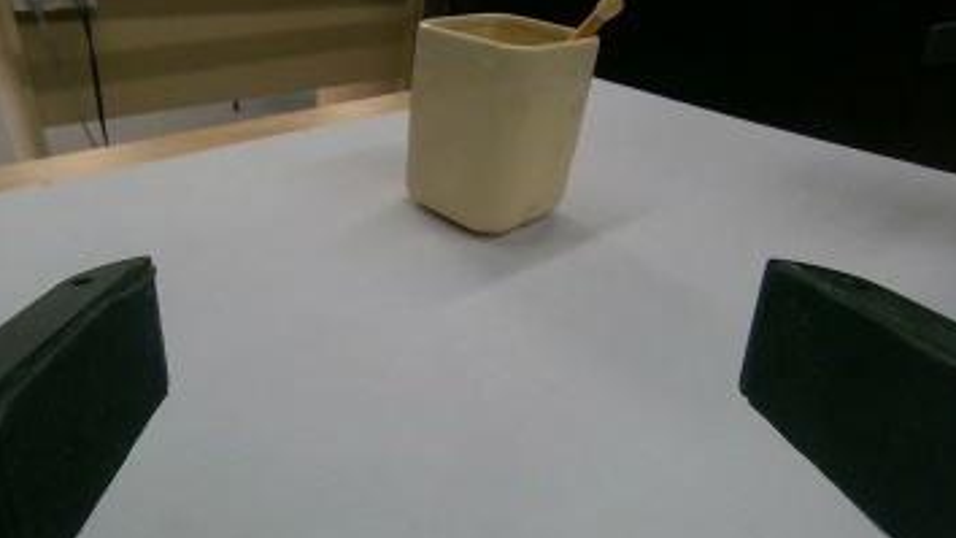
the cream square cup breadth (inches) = 4
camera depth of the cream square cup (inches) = 12
